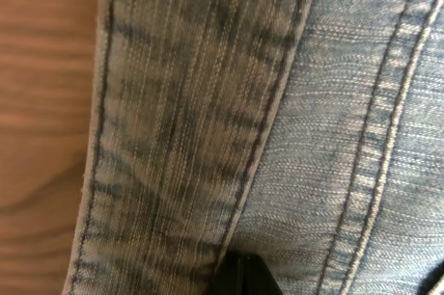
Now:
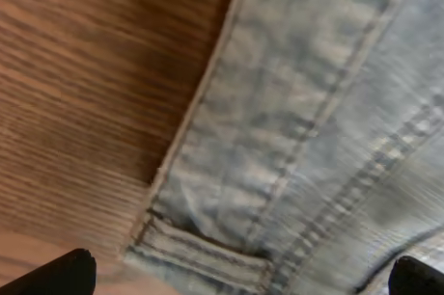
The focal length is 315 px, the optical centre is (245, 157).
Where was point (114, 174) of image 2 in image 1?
out of view
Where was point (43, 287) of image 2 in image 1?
on the gripper
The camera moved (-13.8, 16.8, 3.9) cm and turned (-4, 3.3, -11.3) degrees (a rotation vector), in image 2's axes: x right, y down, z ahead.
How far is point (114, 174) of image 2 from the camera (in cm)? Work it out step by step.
Same point in image 1: out of view, so can't triangulate
Depth ≈ 12.1 cm
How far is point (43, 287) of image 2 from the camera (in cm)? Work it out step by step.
Same point in image 1: it moves with the camera, so can't triangulate
Depth ≈ 7.2 cm
